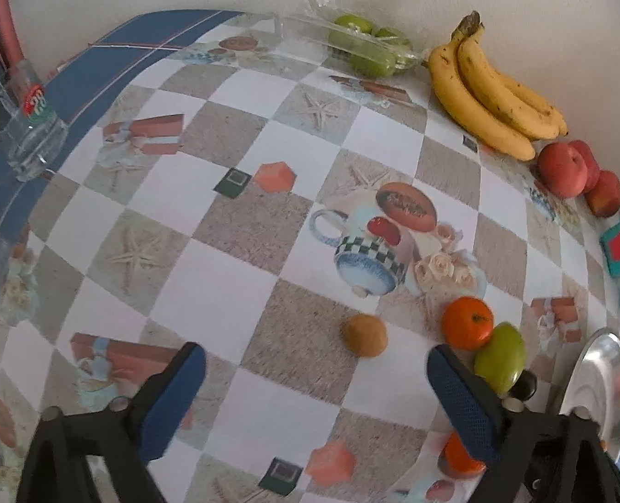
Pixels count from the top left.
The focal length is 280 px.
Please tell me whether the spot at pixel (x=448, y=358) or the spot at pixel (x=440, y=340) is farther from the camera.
The spot at pixel (x=440, y=340).

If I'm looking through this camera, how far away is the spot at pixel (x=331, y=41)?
About 261 mm.

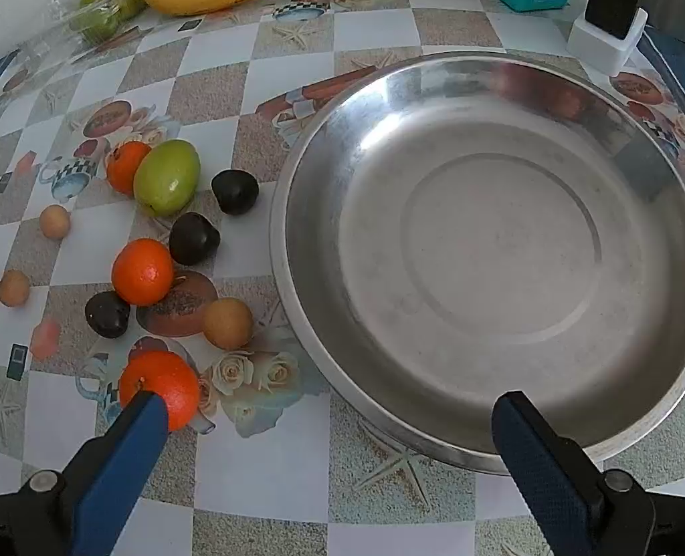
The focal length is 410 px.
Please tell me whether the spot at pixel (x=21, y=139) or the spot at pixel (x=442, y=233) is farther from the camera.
The spot at pixel (x=21, y=139).

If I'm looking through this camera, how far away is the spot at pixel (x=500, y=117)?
About 234 mm.

